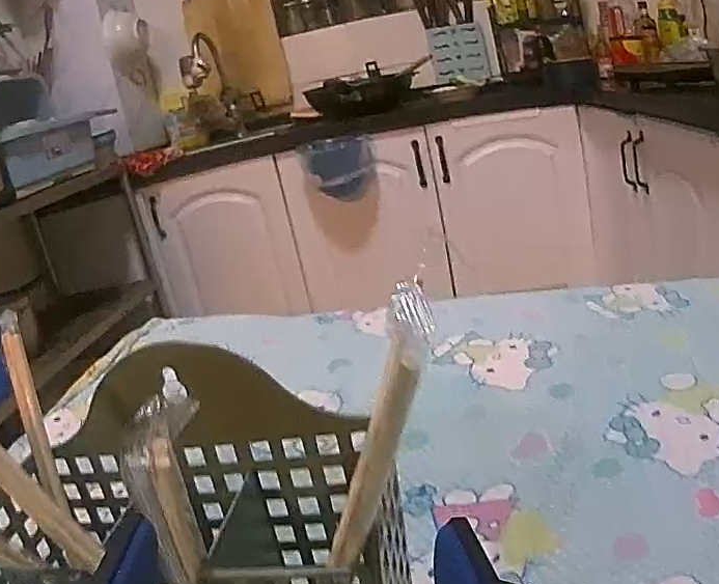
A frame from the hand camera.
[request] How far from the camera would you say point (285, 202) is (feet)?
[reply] 5.6
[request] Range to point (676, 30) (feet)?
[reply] 5.3
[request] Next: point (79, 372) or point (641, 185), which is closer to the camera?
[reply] point (641, 185)
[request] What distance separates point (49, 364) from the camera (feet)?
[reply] 4.1
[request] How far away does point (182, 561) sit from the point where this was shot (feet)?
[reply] 0.6
